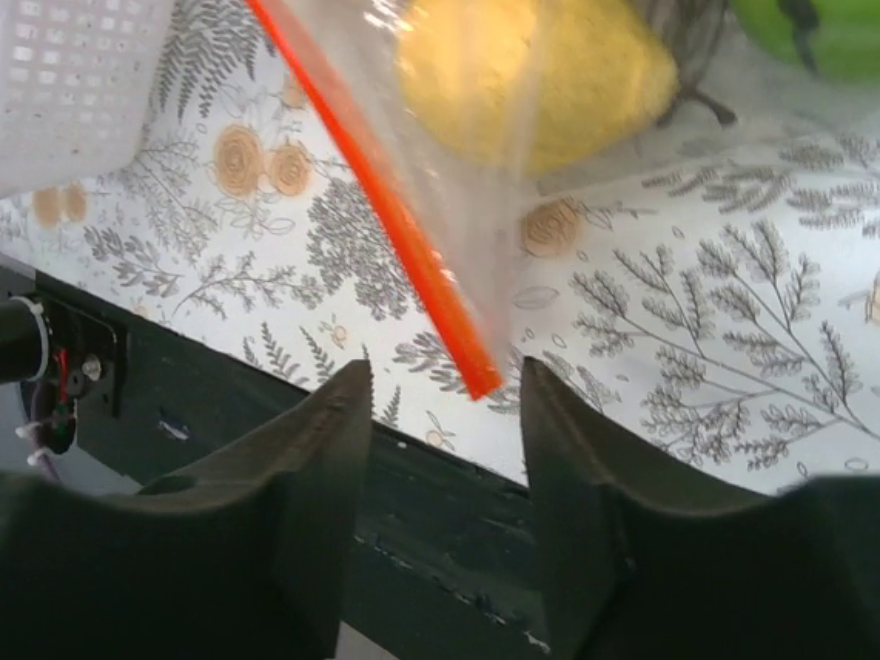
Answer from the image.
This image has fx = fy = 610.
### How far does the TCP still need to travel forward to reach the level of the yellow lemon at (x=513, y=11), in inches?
3 in

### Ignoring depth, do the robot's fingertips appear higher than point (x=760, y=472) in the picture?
yep

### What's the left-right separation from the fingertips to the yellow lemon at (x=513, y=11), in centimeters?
2 cm right

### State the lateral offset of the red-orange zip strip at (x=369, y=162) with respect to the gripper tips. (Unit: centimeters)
3 cm left

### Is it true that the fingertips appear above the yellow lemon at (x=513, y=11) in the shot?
nope

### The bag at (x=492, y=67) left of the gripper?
nope

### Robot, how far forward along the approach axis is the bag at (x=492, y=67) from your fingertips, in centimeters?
8 cm

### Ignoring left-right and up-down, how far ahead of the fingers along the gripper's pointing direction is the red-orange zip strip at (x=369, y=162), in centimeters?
9 cm

